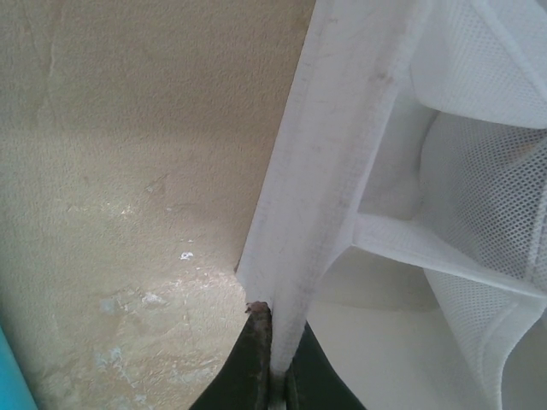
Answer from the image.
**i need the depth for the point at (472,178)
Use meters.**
0.132m

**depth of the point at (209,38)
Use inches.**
5.1in

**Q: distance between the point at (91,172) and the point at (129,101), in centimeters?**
3.4cm

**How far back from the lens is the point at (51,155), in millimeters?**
132mm

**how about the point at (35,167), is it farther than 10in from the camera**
no

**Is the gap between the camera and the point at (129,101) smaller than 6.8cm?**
no

